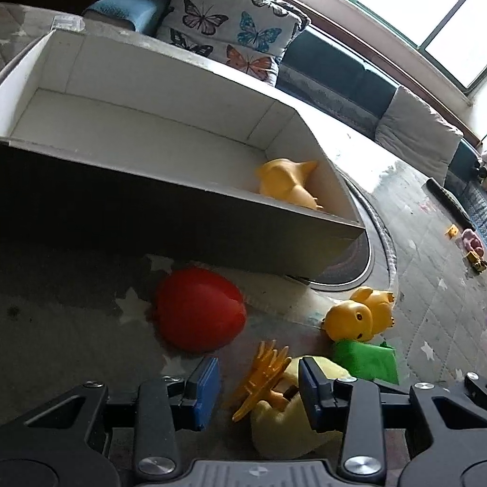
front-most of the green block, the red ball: red ball
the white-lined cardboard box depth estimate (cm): 26.0
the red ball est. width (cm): 5.5
